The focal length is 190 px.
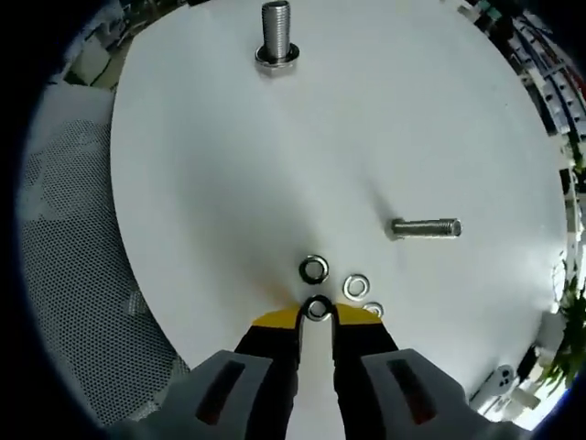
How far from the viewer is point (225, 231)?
0.385 ft

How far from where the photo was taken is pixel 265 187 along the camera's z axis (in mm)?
121

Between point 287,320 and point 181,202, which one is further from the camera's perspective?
point 181,202

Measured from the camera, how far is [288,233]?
12.1 centimetres

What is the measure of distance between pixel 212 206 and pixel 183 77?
13.8cm

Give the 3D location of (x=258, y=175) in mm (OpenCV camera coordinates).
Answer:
(-31, -29, 121)

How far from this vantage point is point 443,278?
130mm

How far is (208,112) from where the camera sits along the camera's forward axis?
119 millimetres

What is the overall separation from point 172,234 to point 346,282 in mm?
125

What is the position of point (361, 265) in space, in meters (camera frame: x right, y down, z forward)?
(0.037, 0.030, 0.124)

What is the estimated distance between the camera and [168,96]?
0.380ft

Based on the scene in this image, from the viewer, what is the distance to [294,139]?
12.4 centimetres

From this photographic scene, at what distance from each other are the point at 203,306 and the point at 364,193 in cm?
13.7

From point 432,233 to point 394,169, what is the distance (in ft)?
0.21

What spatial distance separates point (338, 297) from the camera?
122 millimetres

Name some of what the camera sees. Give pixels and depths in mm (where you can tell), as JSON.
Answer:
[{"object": "phone", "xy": [500, 385]}, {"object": "white table", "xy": [211, 183], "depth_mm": 118}, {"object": "upright threaded stud", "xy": [276, 37]}, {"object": "grey mesh chair", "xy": [64, 275]}, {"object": "dark washer", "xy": [318, 309], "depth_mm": 120}, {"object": "loose bolt", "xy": [426, 227], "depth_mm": 88}]

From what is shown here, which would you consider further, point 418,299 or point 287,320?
point 418,299

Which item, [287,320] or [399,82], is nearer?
[287,320]
